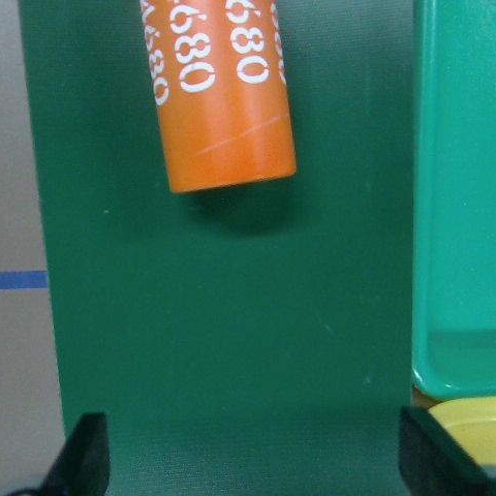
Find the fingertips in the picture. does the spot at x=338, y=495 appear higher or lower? Lower
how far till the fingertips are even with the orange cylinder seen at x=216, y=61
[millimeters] About 5 mm
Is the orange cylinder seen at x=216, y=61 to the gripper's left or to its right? Left
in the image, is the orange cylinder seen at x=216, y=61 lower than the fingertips No
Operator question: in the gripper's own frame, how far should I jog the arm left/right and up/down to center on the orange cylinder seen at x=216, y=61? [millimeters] Left: 11 mm / up: 117 mm
